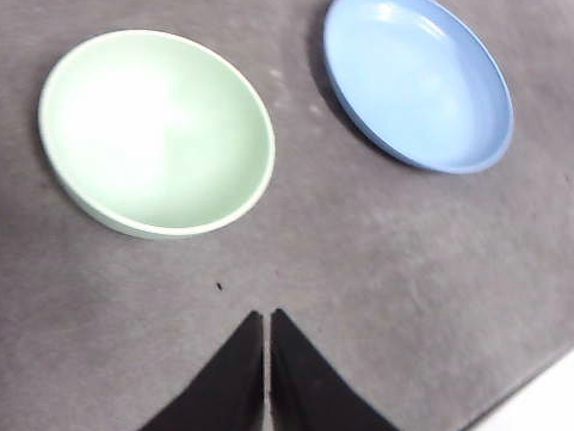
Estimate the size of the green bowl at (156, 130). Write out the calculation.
True size ≈ 13.4 cm
Opposite edges: (107, 33), (205, 231)
Apparent size = √((205 - 107)² + (231 - 33)²) = 221 px
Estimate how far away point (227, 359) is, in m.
0.097
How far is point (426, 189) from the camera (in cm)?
46.2
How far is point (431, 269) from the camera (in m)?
0.425
